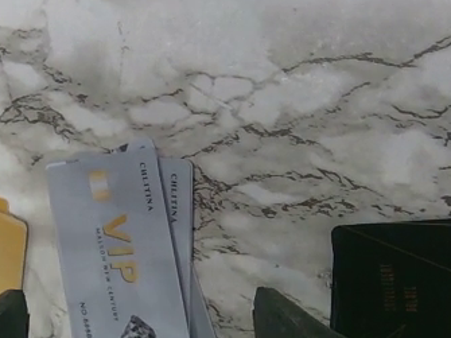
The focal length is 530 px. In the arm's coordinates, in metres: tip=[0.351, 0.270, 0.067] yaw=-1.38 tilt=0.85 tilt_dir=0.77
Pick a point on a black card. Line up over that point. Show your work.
Black card: at (443, 295)
Where the gripper would land: (217, 258)
Offset right in the image ≈ 0.073 m
Offset up in the image ≈ -0.001 m
Image right, in the arm's axes = (cos(yaw), sin(yaw)) = (cos(-1.38), sin(-1.38)) = (0.190, -0.982)
Image up, in the arm's axes = (-sin(yaw), cos(yaw)) = (0.982, 0.190)
Move = offset right × image right + offset up × image up = 0.073 × (0.190, -0.982) + (-0.001) × (0.982, 0.190) = (0.013, -0.072) m
Goal = tip + move = (0.351, 0.270) + (0.013, -0.072) = (0.364, 0.198) m
Length of the move = √(0.013² + (-0.072)²) = 0.073 m
Lined up before the move (within 0.02 m)? 0.073 ≥ 0.02, so no
